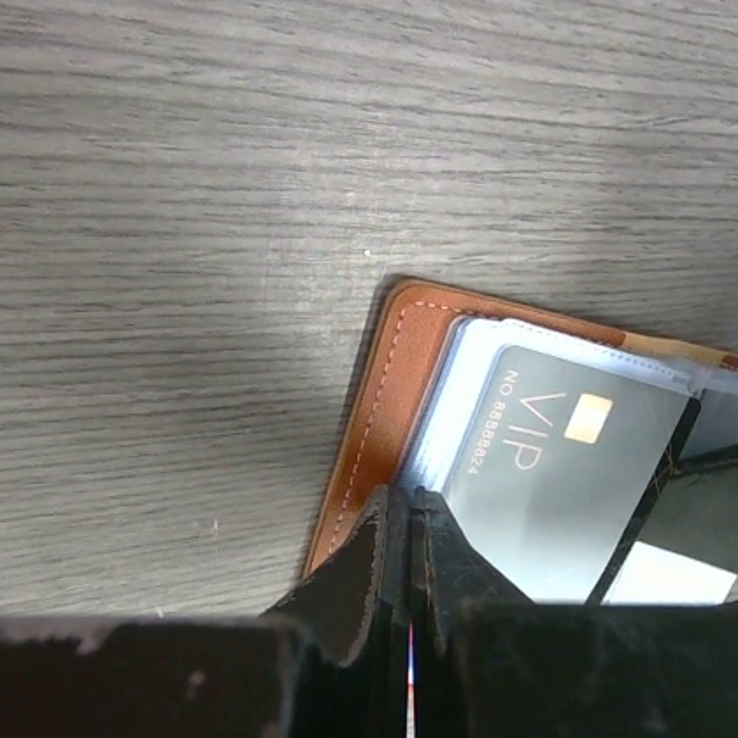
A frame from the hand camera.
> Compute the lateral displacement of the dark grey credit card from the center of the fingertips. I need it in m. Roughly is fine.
0.04 to the right
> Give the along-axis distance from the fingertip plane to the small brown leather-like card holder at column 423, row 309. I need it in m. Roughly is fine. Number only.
0.02
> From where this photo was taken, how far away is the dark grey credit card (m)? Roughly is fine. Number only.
0.16
